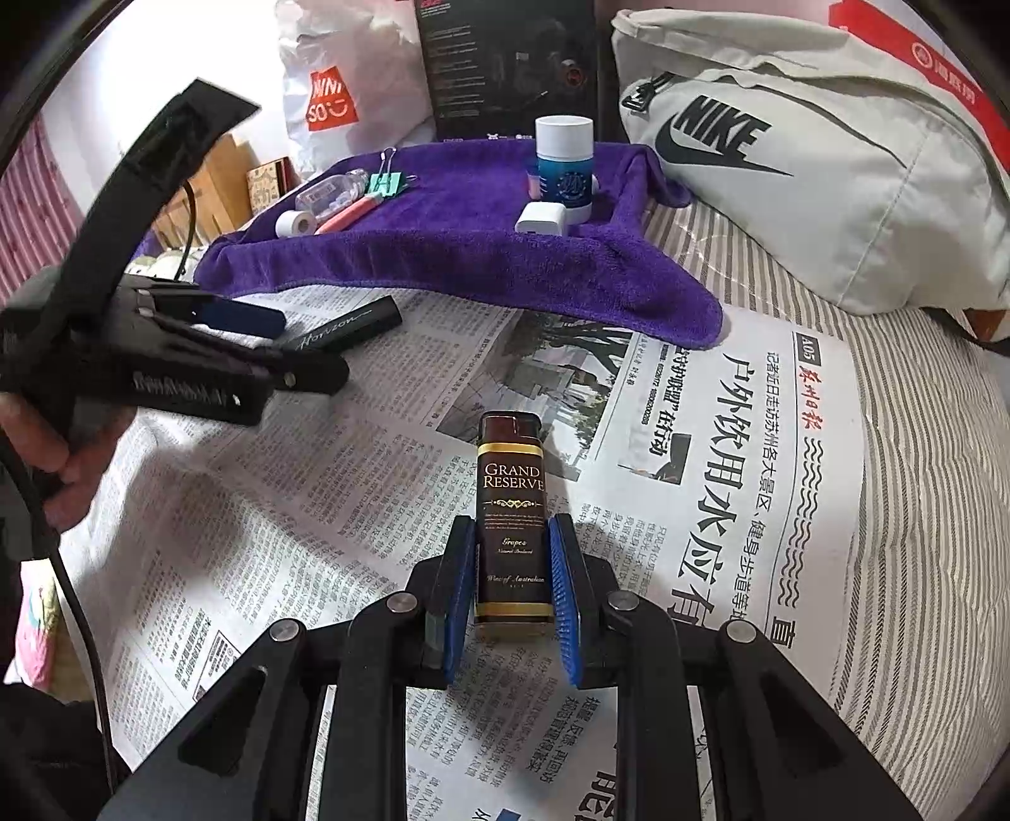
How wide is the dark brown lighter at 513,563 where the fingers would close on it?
~2.1 centimeters.

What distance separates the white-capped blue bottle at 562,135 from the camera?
~18.1 centimeters.

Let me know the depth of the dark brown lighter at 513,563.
~10.9 centimeters.

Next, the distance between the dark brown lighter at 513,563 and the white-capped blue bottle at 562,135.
~22.7 centimeters.

